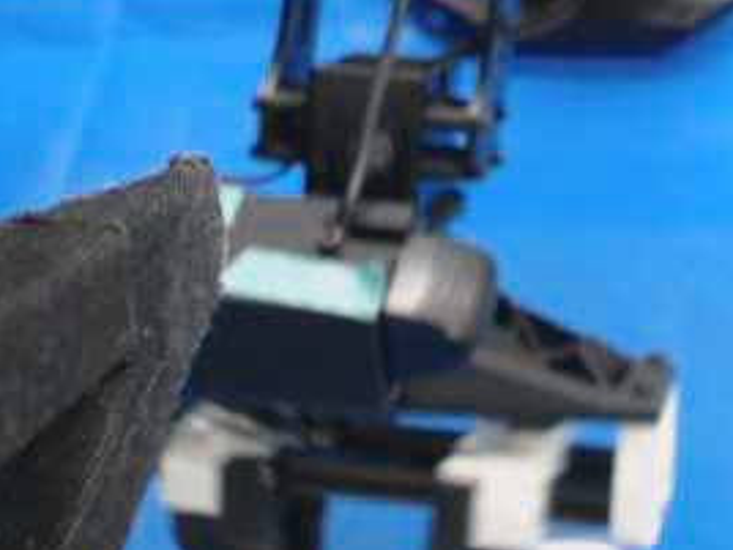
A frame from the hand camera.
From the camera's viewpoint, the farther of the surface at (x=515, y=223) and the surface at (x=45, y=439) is the surface at (x=515, y=223).
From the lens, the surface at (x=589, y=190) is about 665 millimeters away.
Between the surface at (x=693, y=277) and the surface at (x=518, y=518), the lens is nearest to the surface at (x=518, y=518).
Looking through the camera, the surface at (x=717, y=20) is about 744 millimeters away.
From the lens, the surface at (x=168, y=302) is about 153 millimeters away.
